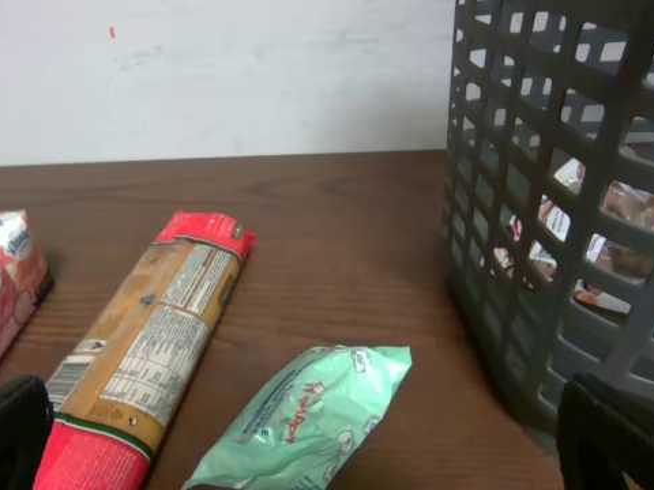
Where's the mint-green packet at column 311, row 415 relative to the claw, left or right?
right
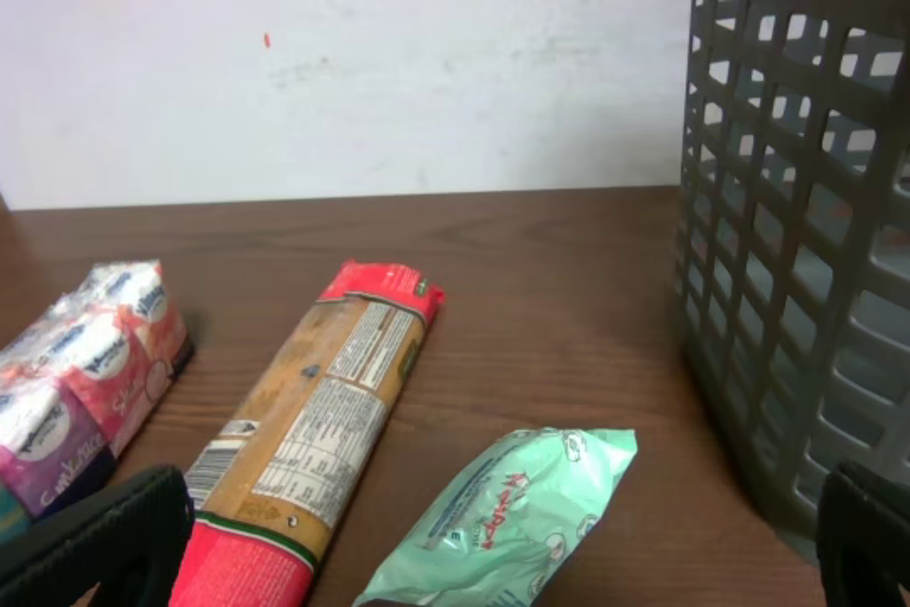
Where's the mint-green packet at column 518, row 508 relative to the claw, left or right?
right
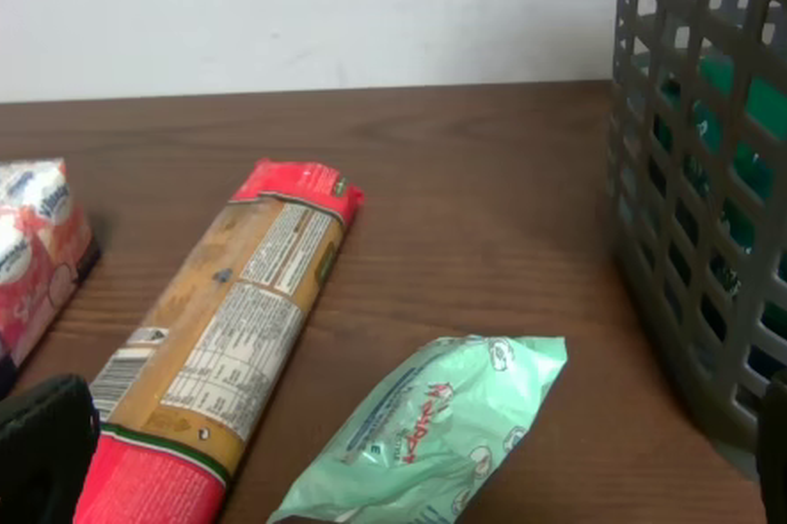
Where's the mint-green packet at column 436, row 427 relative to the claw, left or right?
right
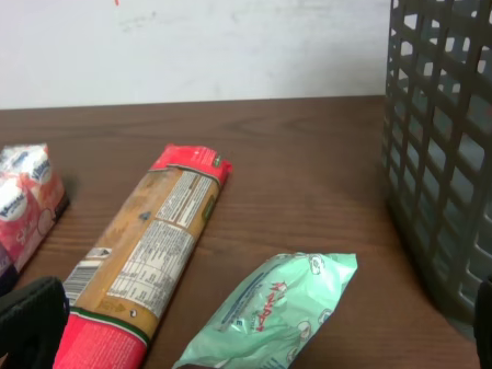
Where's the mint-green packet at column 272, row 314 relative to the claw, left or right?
right
